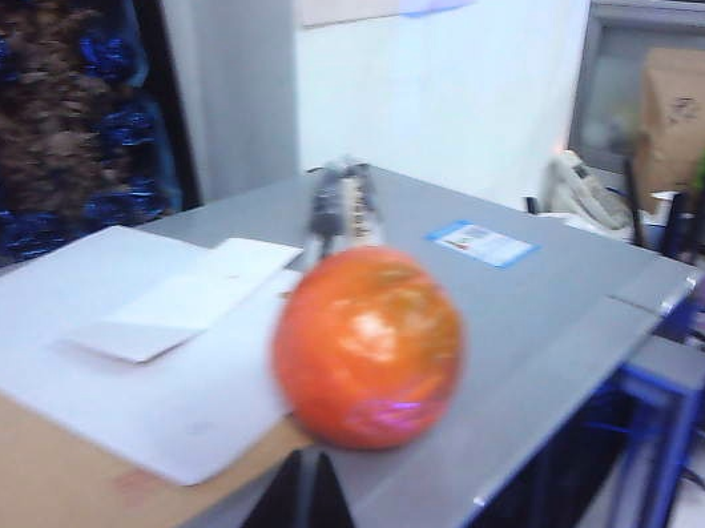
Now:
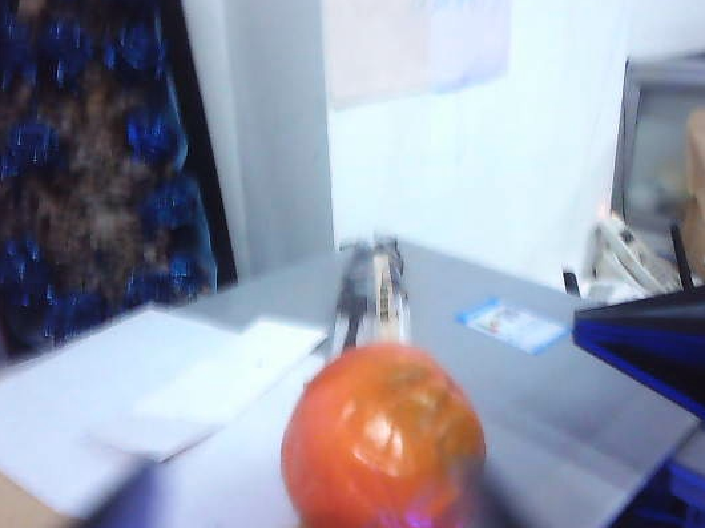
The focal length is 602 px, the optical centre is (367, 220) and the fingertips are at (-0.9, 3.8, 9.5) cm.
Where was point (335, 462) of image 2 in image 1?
[326, 351]
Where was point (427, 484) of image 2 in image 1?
[415, 369]
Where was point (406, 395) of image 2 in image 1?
[395, 291]
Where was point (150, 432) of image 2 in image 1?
[128, 338]
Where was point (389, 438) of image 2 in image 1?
[379, 328]
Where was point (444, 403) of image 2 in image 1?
[432, 298]
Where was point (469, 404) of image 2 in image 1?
[453, 300]
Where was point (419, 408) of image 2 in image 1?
[408, 302]
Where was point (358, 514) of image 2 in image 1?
[348, 397]
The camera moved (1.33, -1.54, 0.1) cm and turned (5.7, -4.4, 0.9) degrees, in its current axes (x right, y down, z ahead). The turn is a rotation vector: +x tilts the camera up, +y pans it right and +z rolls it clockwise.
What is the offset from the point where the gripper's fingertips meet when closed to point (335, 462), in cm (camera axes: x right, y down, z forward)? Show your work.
In image 1: (326, 351)
Lens distortion: small
Without the rotation = (326, 351) rotated by (-5.7, 4.4, -0.9) degrees = (374, 415)
Shift in y = 415 - 462 = -47 px
Pixels from centre = 415 - 220 = 195 px
Depth = (focal length * move down - pixels from centre * move ahead) / shift = (602 * (-1.54) - 195 * 0.1) / (-47) = (-927.08 - 19.5) / (-47) = -946.58 / (-47) = 20.1 cm
Right of the camera = (x - centre x) * depth / focal length = (335 - 367) * 20.1 / 602 = -1.1 cm
Down from the camera = (y - centre y) * depth / focal length = (462 - 220) * 20.1 / 602 = 8.1 cm
From the fingertips = (right, down, depth) - fingertips = (-1.1, 8.1, 20.1) - (-0.9, 3.8, 9.5) = (-0.2, 4.3, 10.6) cm
Between the fingers? no
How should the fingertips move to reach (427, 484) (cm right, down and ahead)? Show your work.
In image 1: (415, 369)
Lens distortion: small
Without the rotation = (415, 369) rotated by (-5.7, 4.4, -0.9) degrees = (467, 435)
Shift in y = 435 - 484 = -49 px
Pixels from centre = 435 - 220 = 215 px
Depth = (focal length * move down - pixels from centre * move ahead) / shift = (602 * (-1.54) - 215 * 0.1) / (-49) = (-927.08 - 21.5) / (-49) = -948.58 / (-49) = 19.4 cm
Right of the camera = (x - centre x) * depth / focal length = (427 - 367) * 19.4 / 602 = 1.9 cm
Down from the camera = (y - centre y) * depth / focal length = (484 - 220) * 19.4 / 602 = 8.5 cm
From the fingertips = (right, down, depth) - fingertips = (1.9, 8.5, 19.4) - (-0.9, 3.8, 9.5) = (2.8, 4.7, 9.9) cm
Between the fingers? no
